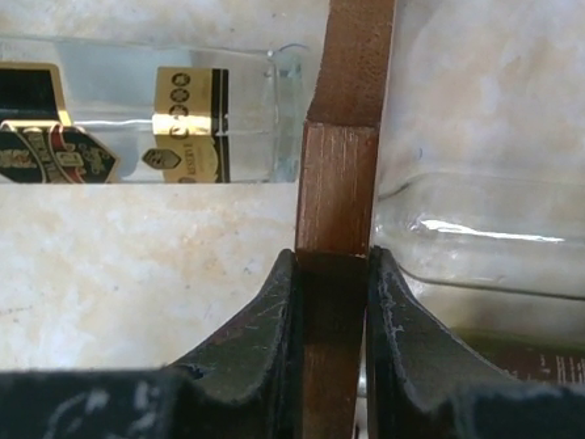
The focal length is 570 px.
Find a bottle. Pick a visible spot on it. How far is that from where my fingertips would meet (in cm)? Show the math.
Where the fingertips would meet: pixel (342, 260), depth ~ 14.9 cm
Bottle: pixel (60, 112), depth ~ 27.9 cm
Ahead = object depth - fingertip depth = 27.9 - 14.9 = 13.0 cm
Right of the fingertips ~ -14.3 cm
Down from the fingertips ~ -5.5 cm
Total distance = sqrt(ahead**2 + right**2 + down**2) = sqrt(13.0**2 + (-14.3)**2 + (-5.5)**2) = 20.1 cm
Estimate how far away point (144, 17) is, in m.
0.369
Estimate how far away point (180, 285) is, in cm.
38.9
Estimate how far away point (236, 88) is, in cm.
30.1
